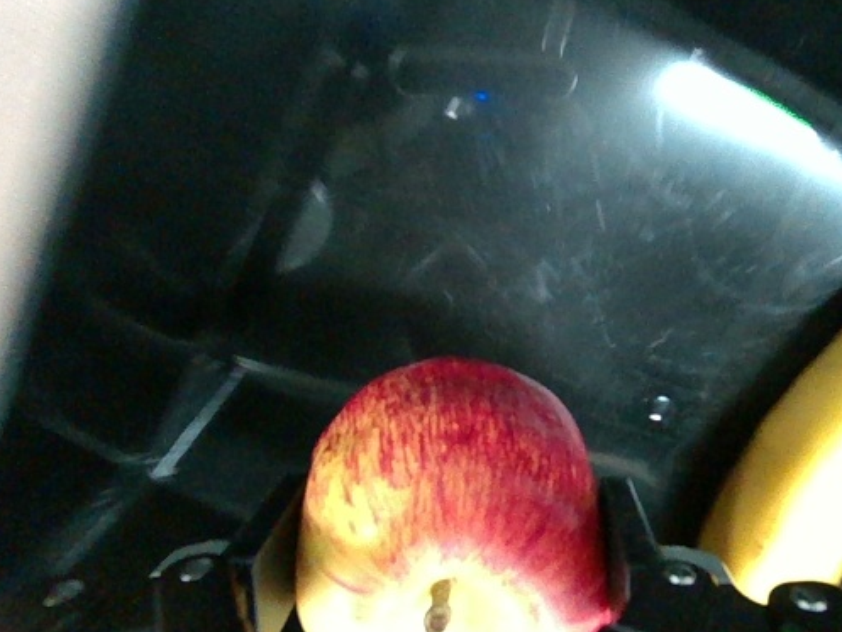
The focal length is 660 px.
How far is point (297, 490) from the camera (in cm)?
14.7
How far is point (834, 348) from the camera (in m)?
0.206
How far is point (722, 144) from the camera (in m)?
0.199
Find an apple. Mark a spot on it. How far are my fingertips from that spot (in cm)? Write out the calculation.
Where the fingertips would meet: at (455, 526), depth ≈ 16.4 cm
Apple: at (451, 554), depth ≈ 12.4 cm
Forward = object depth − fingertip depth = 12.4 − 16.4 = -4.0 cm
Right of the fingertips ≈ 0.2 cm
Down from the fingertips ≈ -1.0 cm
Total distance = √(forward² + right² + down²) = √((-4.0)² + 0.2² + (-1.0)²) = 4.1 cm
